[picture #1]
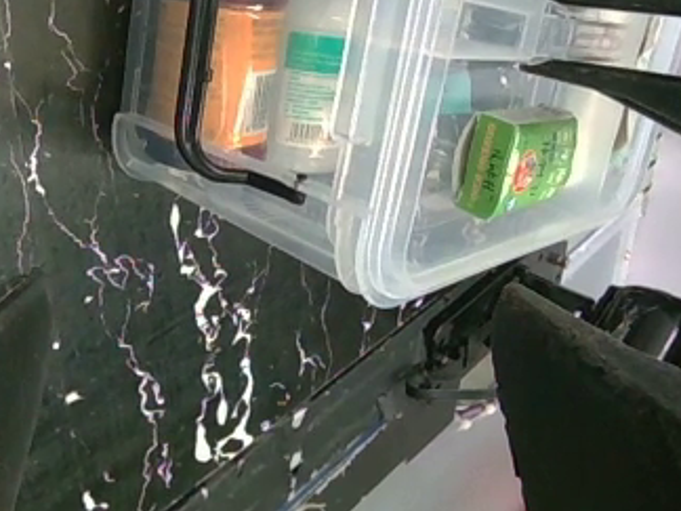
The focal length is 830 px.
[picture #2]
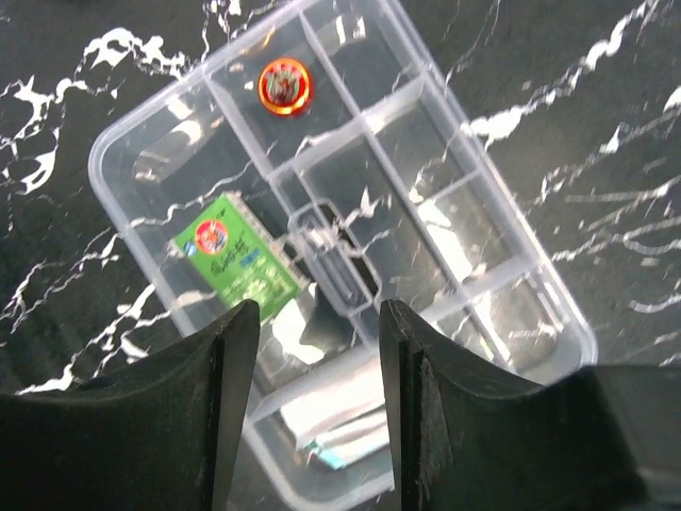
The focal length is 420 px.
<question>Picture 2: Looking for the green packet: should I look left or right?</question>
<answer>left</answer>
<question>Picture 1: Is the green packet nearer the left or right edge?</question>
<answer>right</answer>
